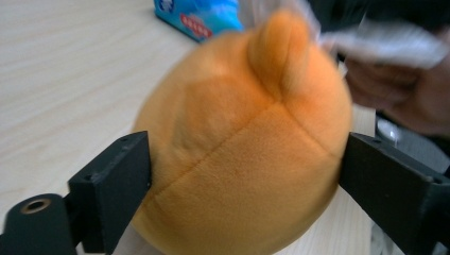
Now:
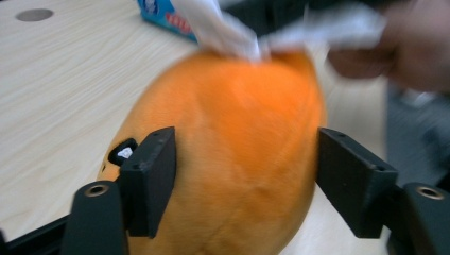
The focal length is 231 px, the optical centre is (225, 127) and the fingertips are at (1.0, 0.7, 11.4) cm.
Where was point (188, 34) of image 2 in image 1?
[198, 38]
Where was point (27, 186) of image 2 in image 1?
[24, 163]
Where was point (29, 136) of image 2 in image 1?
[30, 112]
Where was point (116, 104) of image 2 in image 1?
[124, 93]
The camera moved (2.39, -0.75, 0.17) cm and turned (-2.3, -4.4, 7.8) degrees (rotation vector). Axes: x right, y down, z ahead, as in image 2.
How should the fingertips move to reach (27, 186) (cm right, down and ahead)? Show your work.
Match in image 1: (24, 163)
Lens distortion: small
With the camera's turn undone = (24, 163) rotated by (2.3, 4.4, -7.8) degrees = (60, 176)
Parallax in x = 60 − 27 = 33 px
Pixels from centre = 60 − 225 = -165 px
Depth = (focal length × move right − pixels from centre × move ahead) / parallax = (231 × 2.39 − (-165) × 0.17) / 33 = (552.09 − (-28.05)) / 33 = 580.14 / 33 = 17.6 cm
Right of the camera = (x − centre x) × depth / focal length = (27 − 225) × 17.6 / 231 = -15.1 cm
Down from the camera = (y − centre y) × depth / focal length = (186 − 127) × 17.6 / 231 = 4.5 cm
Offset = (right, down, depth) − fingertips = (-15.1, 4.5, 17.6) − (1.0, 0.7, 11.4) = (-16.1, 3.8, 6.2) cm
Would the fingertips close on that exact spot? no
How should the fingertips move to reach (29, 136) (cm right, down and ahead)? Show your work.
Match in image 1: (30, 112)
Lens distortion: small
With the camera's turn undone = (30, 112) rotated by (2.3, 4.4, -7.8) degrees = (58, 128)
Parallax in x = 58 − 29 = 29 px
Pixels from centre = 58 − 225 = -167 px
Depth = (focal length × move right − pixels from centre × move ahead) / parallax = (231 × 2.39 − (-167) × 0.17) / 29 = (552.09 − (-28.39)) / 29 = 580.48 / 29 = 20.0 cm
Right of the camera = (x − centre x) × depth / focal length = (29 − 225) × 20.0 / 231 = -17.0 cm
Down from the camera = (y − centre y) × depth / focal length = (136 − 127) × 20.0 / 231 = 0.8 cm
Offset = (right, down, depth) − fingertips = (-17.0, 0.8, 20.0) − (1.0, 0.7, 11.4) = (-18.0, 0.1, 8.6) cm
Would the fingertips close on that exact spot? no
